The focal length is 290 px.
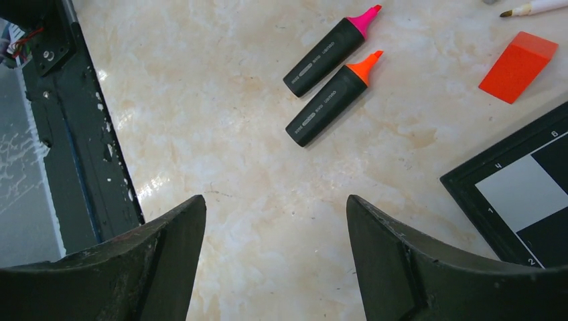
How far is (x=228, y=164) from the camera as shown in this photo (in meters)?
0.28

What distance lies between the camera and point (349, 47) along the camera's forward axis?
0.24 meters

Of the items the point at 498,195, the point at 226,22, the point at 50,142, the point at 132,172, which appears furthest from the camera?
the point at 50,142

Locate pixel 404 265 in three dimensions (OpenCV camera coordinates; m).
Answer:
(0.034, 0.029, 0.082)

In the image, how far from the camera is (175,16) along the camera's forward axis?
0.33 m

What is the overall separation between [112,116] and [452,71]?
0.36 m

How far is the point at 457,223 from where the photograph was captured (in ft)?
0.68

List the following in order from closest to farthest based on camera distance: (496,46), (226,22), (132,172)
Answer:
(496,46) → (226,22) → (132,172)

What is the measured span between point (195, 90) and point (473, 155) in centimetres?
26.2

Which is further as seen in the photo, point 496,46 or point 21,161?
point 21,161

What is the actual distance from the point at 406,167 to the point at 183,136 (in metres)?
0.22

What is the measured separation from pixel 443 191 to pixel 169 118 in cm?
27.3

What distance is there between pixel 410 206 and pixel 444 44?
129 millimetres

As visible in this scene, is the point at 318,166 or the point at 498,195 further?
the point at 318,166

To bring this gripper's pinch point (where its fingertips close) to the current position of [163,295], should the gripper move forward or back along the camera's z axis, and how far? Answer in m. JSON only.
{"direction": "back", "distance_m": 0.055}

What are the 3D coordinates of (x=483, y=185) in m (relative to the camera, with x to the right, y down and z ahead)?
(0.130, 0.015, 0.186)

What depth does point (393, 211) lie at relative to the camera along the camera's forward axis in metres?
0.22

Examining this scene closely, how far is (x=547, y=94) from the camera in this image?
7.72 inches

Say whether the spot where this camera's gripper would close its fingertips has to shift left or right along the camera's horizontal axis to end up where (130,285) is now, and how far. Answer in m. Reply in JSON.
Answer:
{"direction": "left", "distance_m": 0.035}

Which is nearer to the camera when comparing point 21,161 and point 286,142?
point 286,142

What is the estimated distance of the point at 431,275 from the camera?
6.7 cm

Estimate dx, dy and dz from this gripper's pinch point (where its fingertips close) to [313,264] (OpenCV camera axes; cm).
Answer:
(2.8, 6.5, 9.2)

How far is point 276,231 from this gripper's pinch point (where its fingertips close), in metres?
0.12

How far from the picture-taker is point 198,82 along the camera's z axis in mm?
308

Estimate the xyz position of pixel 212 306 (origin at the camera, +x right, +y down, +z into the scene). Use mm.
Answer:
(-67, 136, 271)

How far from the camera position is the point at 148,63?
0.34m

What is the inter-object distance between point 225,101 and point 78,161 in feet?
0.71
